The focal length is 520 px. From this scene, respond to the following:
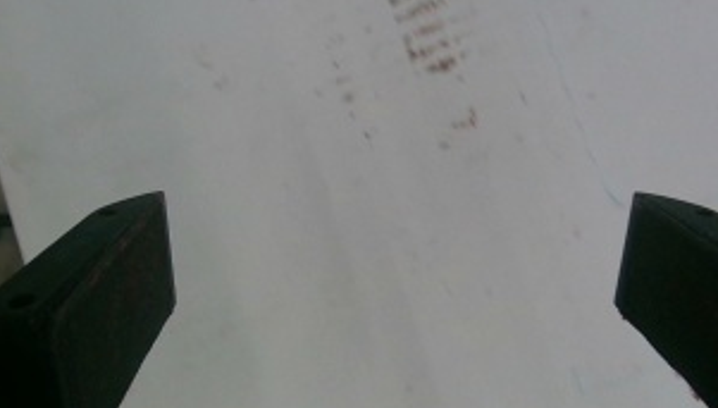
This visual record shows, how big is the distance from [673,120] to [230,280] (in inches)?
10.15

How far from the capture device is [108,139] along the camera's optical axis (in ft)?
0.863

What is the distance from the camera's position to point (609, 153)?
0.941 feet

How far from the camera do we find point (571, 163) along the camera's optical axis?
0.933ft

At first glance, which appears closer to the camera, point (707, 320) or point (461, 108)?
point (707, 320)

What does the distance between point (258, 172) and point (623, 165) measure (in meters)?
0.198

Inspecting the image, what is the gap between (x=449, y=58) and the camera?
282 millimetres

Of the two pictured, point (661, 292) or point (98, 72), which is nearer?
point (661, 292)

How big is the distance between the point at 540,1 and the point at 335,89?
0.415 feet

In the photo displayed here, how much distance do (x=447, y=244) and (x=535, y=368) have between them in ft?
0.260

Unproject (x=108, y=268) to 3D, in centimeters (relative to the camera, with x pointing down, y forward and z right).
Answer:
(0.9, 7.3, -3.6)

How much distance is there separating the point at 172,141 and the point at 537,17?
0.691ft

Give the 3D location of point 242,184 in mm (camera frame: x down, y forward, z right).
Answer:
(-10, 268, -61)

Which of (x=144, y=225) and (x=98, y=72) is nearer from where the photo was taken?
(x=144, y=225)

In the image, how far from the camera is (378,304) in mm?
270

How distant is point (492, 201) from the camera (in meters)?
0.279

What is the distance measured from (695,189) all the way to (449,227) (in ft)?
0.461

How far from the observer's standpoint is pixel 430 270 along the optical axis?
0.274 meters

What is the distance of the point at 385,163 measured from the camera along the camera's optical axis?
0.902 feet

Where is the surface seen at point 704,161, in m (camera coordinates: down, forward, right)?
(-0.024, 0.292, 0.193)

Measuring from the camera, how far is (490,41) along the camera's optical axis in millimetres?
284
